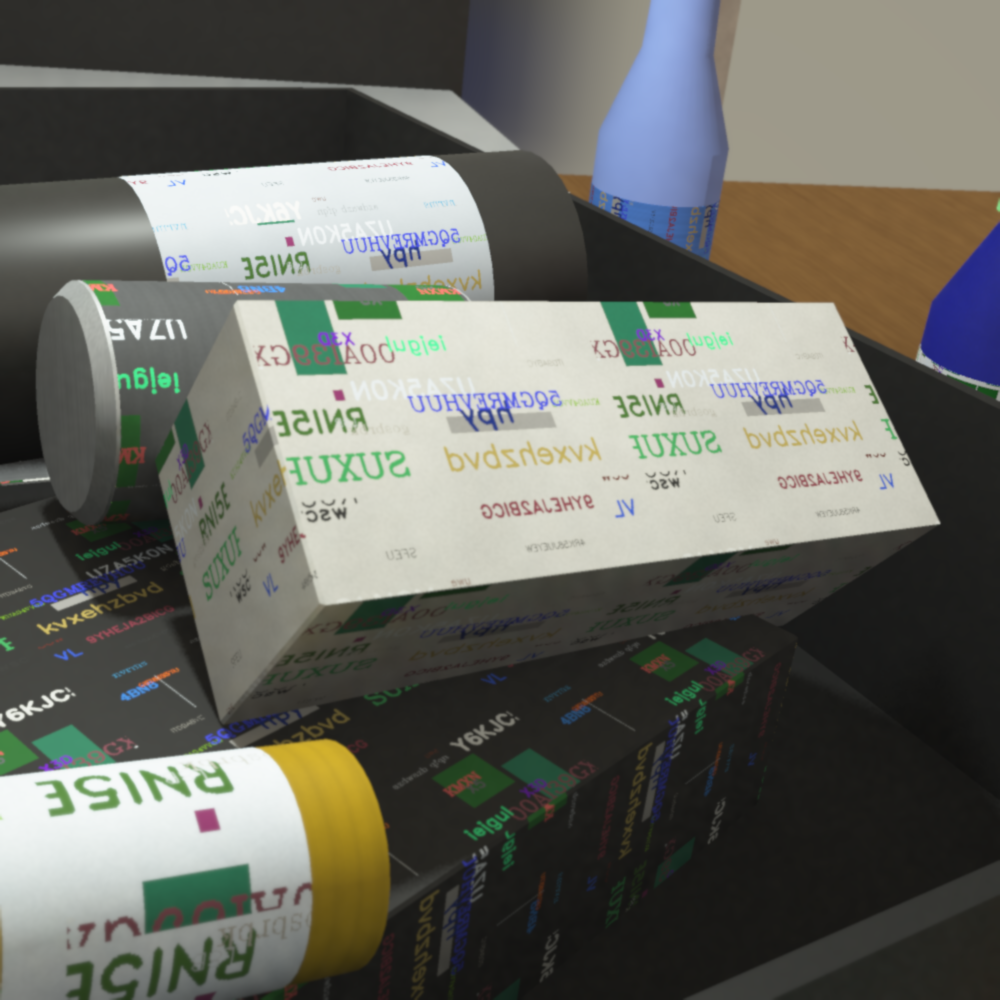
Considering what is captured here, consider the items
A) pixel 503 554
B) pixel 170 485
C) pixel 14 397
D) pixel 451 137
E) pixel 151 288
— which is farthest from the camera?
pixel 451 137

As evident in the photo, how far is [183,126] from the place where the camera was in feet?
2.26

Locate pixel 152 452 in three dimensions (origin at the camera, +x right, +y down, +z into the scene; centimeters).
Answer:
(-8.9, -1.2, 33.7)

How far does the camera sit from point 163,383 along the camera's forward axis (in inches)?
13.20

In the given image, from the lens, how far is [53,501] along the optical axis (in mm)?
395

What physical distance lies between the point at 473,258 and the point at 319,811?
10.71 inches

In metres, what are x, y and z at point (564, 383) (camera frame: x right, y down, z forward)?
(0.015, -0.028, 0.315)

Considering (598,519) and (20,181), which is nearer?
(598,519)

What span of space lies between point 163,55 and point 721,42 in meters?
1.94

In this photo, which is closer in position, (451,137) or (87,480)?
(87,480)

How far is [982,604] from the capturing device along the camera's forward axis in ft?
1.34

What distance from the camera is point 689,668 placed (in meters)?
0.35

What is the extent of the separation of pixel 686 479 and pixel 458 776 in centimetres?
8.9

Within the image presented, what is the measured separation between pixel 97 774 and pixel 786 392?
0.21m

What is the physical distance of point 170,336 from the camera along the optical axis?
0.34m

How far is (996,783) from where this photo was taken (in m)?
0.41

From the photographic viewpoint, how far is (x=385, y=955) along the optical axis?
266mm
